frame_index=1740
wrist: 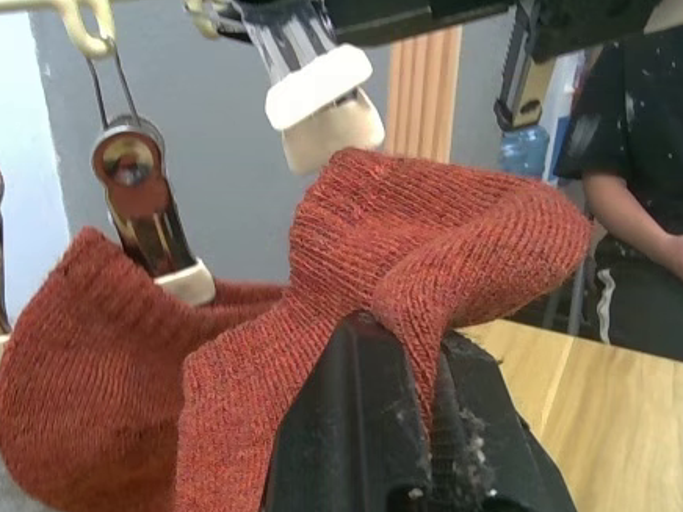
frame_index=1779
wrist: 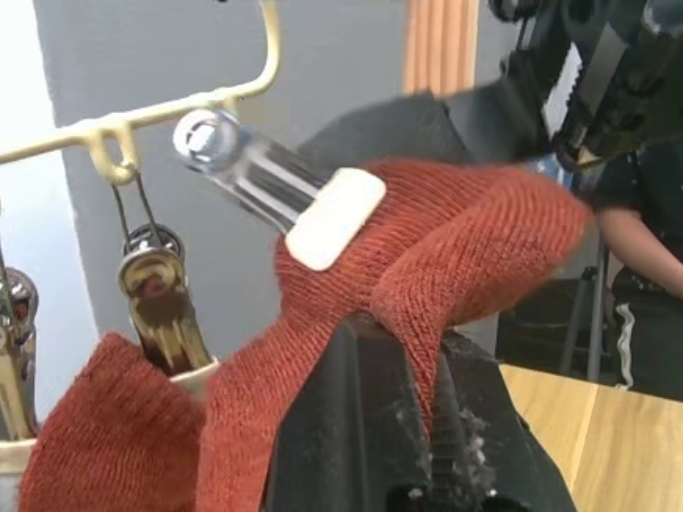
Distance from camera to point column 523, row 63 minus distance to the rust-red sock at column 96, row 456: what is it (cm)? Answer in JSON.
{"value_cm": 3.1}
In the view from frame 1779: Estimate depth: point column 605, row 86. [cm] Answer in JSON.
{"value_cm": 12.3}
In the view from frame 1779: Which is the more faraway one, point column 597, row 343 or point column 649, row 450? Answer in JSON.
{"value": "point column 597, row 343"}
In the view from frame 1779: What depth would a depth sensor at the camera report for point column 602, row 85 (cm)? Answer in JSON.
{"value_cm": 12.5}
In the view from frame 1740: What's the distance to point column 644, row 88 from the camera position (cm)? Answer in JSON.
{"value_cm": 97.2}
